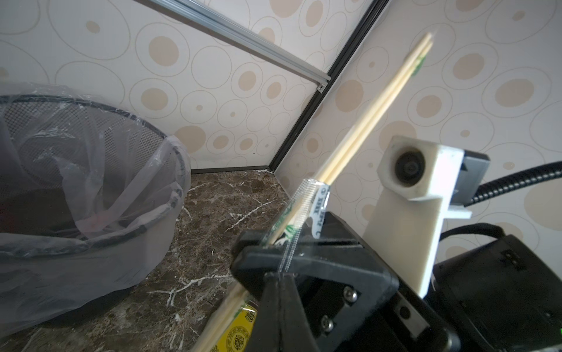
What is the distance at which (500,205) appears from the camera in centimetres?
48.6

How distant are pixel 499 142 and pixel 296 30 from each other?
22.95 inches

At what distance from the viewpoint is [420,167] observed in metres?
0.108

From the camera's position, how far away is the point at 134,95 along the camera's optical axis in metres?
0.452

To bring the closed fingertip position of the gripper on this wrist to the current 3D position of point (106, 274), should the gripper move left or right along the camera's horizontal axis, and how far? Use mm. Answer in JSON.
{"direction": "left", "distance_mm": 203}

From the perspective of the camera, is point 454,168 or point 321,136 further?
point 321,136

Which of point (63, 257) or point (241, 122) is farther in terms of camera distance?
point (241, 122)

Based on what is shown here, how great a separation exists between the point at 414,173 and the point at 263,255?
0.093 meters

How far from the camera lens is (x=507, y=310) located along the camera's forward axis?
0.125 metres

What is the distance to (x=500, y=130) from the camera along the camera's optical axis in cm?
47.7

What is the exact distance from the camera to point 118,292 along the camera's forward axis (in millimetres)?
359

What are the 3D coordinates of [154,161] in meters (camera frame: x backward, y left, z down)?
(-0.324, 0.205, -0.022)

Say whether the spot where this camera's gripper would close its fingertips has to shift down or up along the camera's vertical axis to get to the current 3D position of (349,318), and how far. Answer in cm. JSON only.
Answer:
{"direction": "down", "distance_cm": 2.3}

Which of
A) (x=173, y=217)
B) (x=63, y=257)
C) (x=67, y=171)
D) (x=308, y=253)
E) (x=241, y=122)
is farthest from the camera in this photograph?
(x=241, y=122)

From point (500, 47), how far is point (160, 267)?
92.8 cm

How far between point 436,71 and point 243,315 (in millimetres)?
788

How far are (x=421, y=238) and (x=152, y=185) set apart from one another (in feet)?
1.214

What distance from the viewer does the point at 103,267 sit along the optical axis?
21.7cm

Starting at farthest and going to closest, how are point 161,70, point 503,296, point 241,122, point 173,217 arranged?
point 241,122, point 161,70, point 173,217, point 503,296

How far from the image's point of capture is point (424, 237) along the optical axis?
0.370 feet

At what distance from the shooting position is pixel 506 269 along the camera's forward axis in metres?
0.132

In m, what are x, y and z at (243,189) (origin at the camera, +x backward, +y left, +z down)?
(-0.747, 0.132, 0.049)

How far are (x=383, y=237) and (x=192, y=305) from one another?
44.5 cm

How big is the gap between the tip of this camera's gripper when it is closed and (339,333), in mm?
49

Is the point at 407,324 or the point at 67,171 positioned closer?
the point at 407,324

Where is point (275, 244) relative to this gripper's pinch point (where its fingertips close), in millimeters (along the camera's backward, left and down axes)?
(-4, 2, -18)

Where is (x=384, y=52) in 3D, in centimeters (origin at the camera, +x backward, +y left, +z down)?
(-63.6, -34.4, -37.4)
